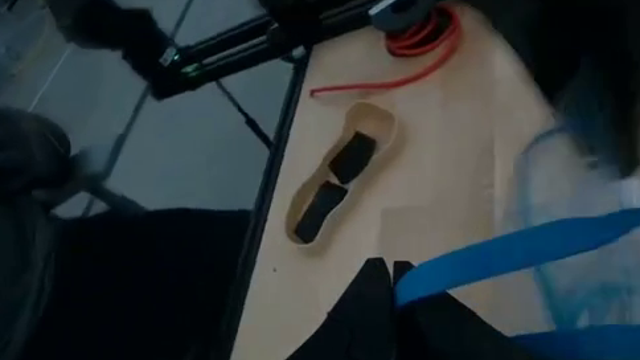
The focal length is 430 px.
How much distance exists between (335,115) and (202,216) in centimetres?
17.6

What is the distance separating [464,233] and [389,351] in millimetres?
238

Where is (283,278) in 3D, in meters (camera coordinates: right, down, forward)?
(-0.029, 0.081, 0.352)

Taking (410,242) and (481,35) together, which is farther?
(481,35)

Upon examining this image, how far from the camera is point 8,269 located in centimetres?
55.9

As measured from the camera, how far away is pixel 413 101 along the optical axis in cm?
37.6

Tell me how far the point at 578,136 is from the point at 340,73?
0.361m

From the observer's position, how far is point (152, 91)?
2.096ft

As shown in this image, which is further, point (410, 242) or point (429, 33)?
point (429, 33)

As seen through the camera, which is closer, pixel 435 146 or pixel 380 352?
pixel 380 352

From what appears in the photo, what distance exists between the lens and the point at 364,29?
0.472 metres

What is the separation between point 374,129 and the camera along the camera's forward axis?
36.8 cm

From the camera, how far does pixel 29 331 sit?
538mm

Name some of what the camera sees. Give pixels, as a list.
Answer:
- bag (582,183)

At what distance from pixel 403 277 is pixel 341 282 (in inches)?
9.30

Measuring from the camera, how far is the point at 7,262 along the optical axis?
1.843ft

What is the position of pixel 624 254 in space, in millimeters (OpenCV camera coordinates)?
(164, 40, 219)

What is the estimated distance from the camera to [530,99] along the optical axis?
1.015 ft
